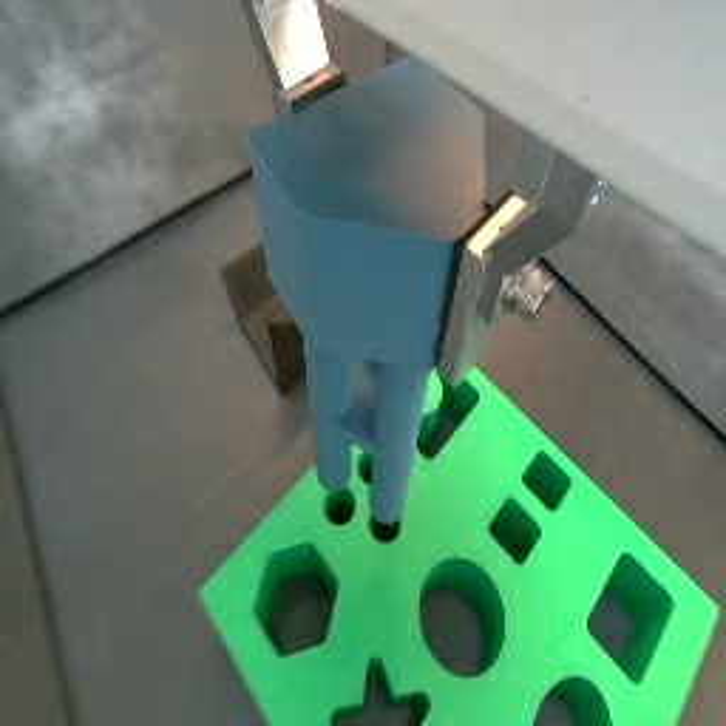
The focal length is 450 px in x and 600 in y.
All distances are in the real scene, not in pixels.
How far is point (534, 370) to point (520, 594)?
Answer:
7.2 inches
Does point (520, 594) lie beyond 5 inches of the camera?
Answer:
yep
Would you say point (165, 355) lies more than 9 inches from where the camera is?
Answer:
yep
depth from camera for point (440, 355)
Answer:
5.6 inches
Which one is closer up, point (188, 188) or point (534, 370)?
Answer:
point (534, 370)
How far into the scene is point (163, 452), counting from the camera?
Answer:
14.7 inches
